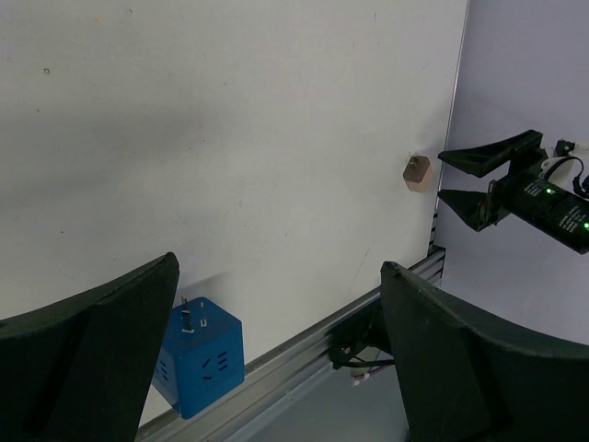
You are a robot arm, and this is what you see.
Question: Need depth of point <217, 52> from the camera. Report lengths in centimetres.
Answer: ~27.6 centimetres

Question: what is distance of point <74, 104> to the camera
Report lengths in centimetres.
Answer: ~21.5 centimetres

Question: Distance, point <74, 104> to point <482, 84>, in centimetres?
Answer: ~67.8 centimetres

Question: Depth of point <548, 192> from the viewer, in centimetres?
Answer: ~43.4 centimetres

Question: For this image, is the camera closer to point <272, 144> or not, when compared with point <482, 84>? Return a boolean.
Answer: true

